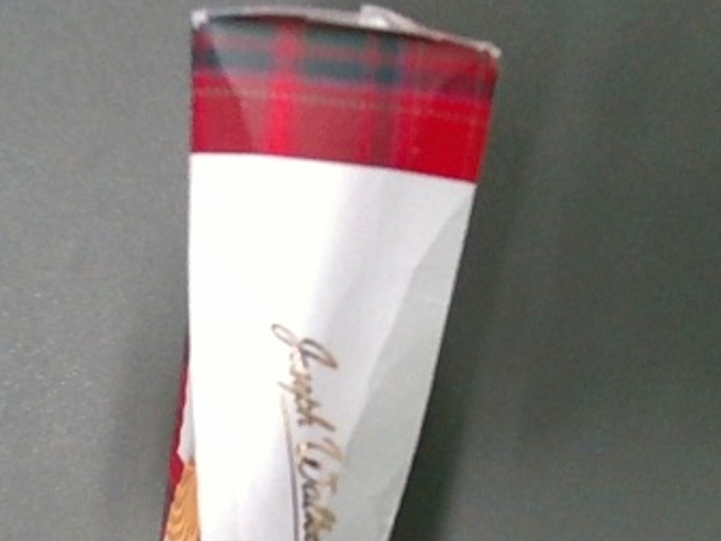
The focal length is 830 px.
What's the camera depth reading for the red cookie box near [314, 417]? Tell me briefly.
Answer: Looks like 11.5 cm.
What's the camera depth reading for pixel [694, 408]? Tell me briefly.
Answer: Looks like 23.2 cm.
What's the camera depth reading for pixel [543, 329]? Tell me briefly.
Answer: Looks like 22.6 cm.
